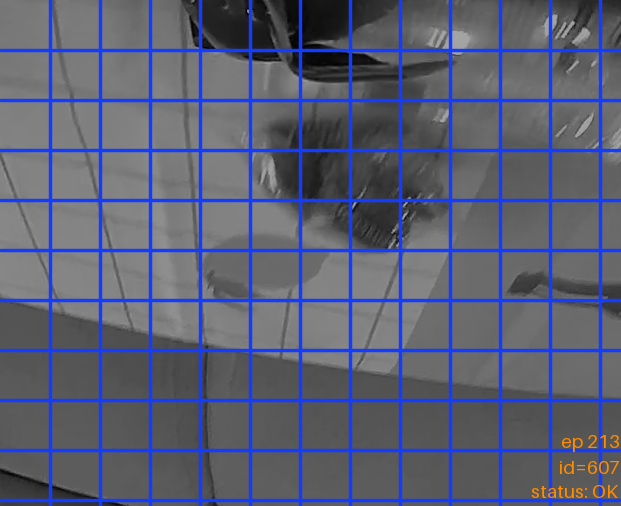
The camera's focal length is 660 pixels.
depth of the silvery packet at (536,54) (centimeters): 20.6
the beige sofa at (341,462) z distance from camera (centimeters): 57.5
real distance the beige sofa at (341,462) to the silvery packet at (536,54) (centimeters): 44.9
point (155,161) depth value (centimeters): 28.3
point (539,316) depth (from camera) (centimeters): 34.7
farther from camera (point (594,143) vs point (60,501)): point (60,501)
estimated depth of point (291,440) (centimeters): 55.8
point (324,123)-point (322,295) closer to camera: point (324,123)
